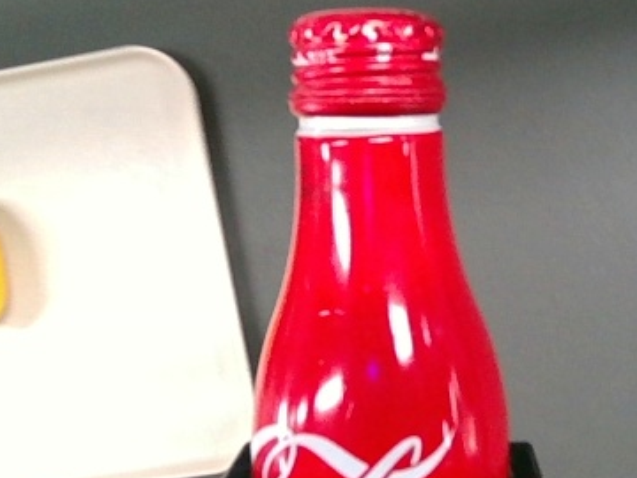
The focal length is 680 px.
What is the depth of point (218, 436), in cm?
42.9
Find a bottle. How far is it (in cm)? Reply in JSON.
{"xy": [381, 434], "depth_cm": 11.1}
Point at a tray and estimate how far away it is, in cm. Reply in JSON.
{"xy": [108, 381], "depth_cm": 42.9}
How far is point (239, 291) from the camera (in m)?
0.424
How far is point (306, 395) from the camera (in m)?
0.114
